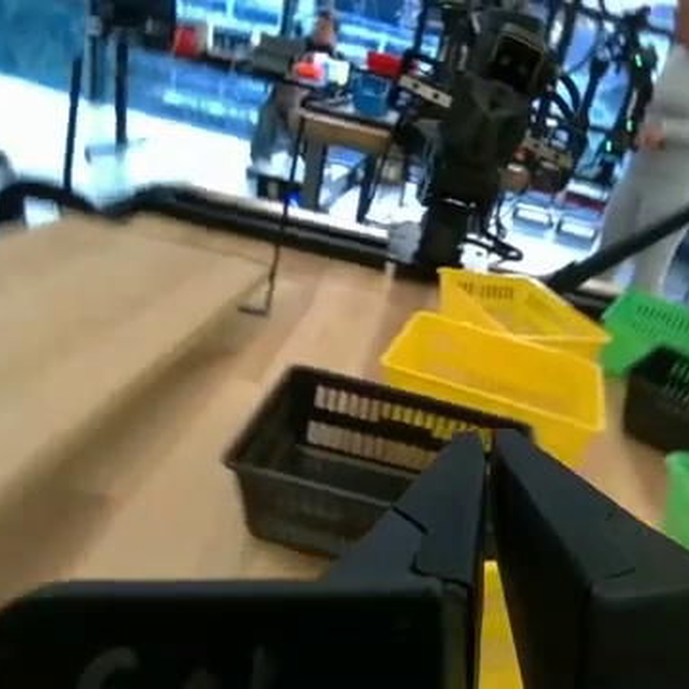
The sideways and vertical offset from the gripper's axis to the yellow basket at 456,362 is 1.2 cm right and 12.4 cm down.
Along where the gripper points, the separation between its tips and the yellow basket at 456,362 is 37.1 cm.
